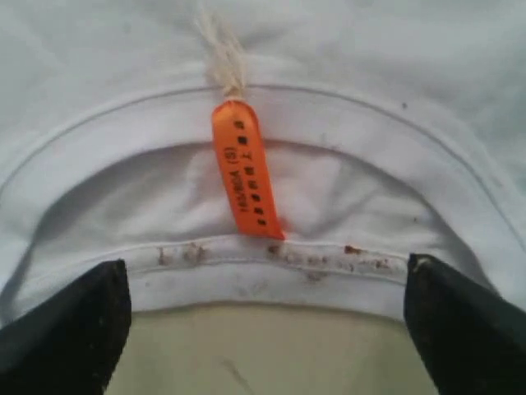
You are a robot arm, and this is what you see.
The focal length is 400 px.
1. Out of reach or not: with a 5 centimetres straight-line reach from the fingertips, is the ribbed collar at (271, 267) out of reach? Write 1 for yes and 0 for no.
0
2. In the image, going from the ribbed collar at (271, 267) to the orange neck tag at (244, 170), is the direction up or down?
up
